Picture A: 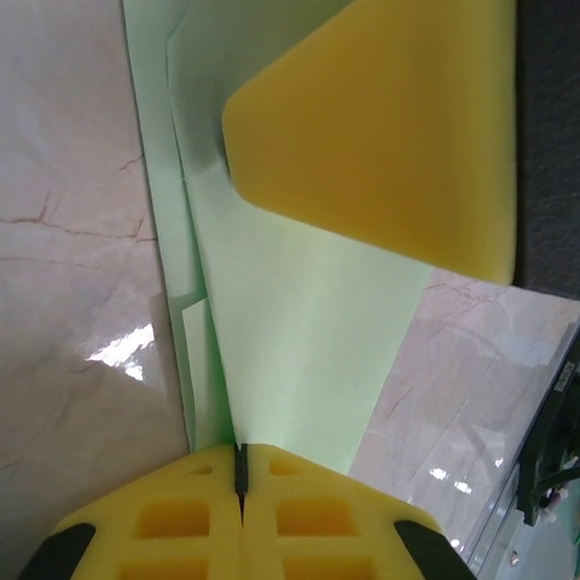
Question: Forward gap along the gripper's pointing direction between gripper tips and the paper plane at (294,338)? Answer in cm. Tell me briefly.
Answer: Still 2cm.

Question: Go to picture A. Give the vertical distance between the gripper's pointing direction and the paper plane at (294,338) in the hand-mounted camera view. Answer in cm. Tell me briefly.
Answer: 2cm up relative to the gripper axis.

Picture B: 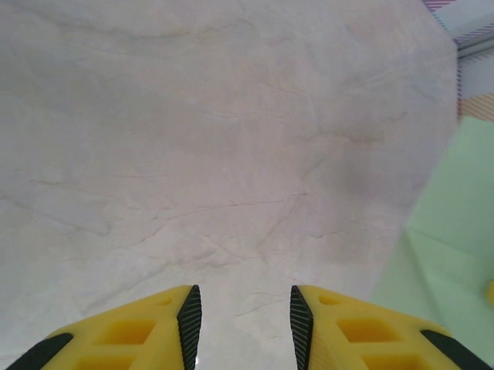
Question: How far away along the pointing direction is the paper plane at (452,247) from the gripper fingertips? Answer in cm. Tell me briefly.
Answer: Still 12cm.

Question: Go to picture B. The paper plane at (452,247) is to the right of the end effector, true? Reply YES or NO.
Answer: YES

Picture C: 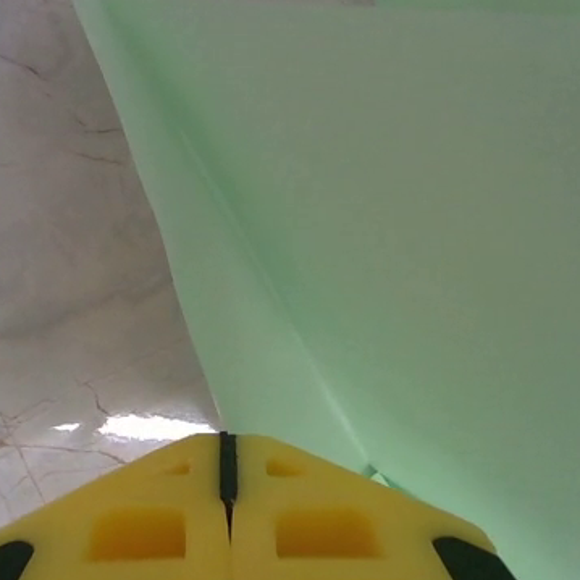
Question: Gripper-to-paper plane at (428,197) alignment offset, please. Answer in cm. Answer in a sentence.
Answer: It needs 4cm to the right and 2cm up.

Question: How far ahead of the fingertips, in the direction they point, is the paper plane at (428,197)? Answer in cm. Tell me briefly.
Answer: Roughly 5cm.

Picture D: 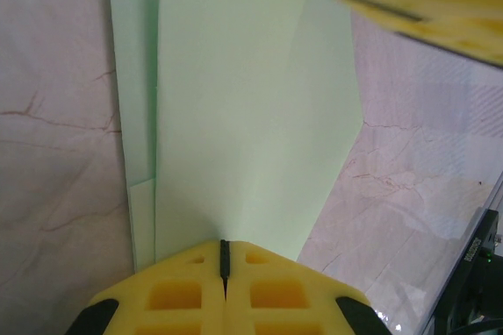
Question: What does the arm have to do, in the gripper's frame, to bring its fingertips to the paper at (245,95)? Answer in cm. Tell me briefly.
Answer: Approximately 1cm to the right, 4cm up and 2cm forward.

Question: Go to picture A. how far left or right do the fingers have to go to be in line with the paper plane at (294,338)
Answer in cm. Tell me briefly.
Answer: Approximately 1cm to the right.

